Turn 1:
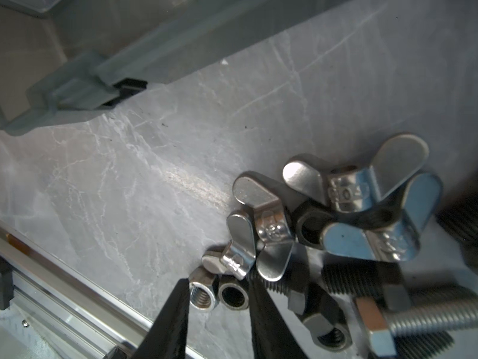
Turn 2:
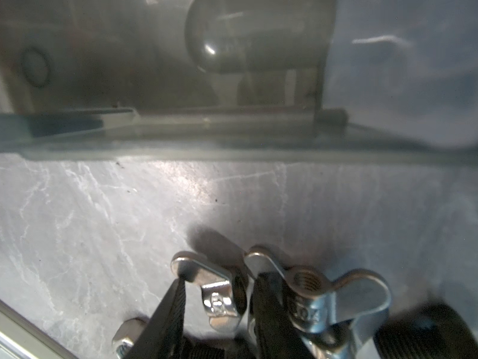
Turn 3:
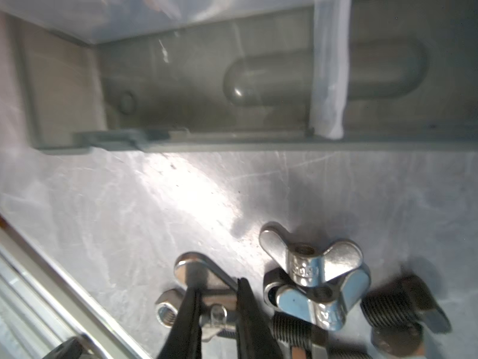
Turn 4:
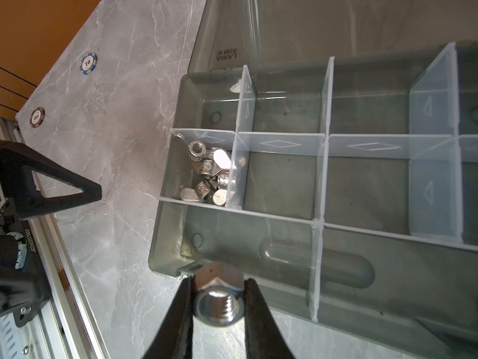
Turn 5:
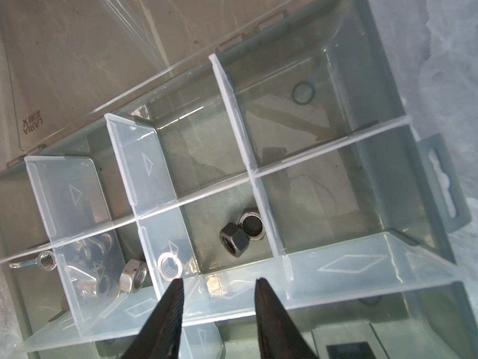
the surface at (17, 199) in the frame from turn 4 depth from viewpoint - 15.6 cm
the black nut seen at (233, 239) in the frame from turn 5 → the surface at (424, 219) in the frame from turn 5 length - 10.2 cm
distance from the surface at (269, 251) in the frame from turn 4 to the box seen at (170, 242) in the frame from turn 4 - 10.7 cm
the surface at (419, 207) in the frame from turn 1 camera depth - 9.7 cm
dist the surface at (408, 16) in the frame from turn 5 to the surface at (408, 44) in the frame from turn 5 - 1.6 cm
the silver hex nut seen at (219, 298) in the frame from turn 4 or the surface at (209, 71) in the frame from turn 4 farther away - the surface at (209, 71) in the frame from turn 4
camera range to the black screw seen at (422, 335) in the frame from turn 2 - 9.3 cm
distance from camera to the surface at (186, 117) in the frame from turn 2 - 8.2 cm
